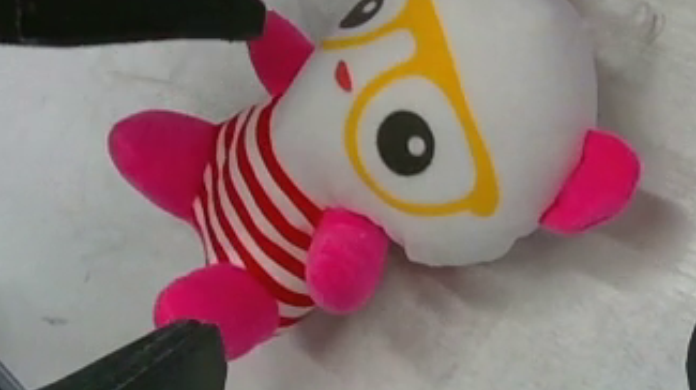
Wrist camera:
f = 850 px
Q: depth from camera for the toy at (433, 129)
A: 0.274 m.
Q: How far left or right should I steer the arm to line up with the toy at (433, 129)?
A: Left: 0.004 m.
